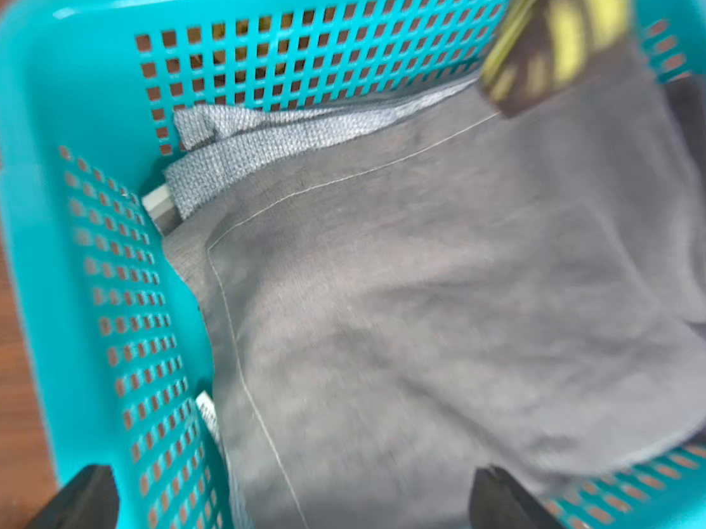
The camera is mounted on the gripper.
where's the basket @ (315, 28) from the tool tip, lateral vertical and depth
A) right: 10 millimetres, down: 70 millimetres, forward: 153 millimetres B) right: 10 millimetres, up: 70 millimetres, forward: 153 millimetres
B
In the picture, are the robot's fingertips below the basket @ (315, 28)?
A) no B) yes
B
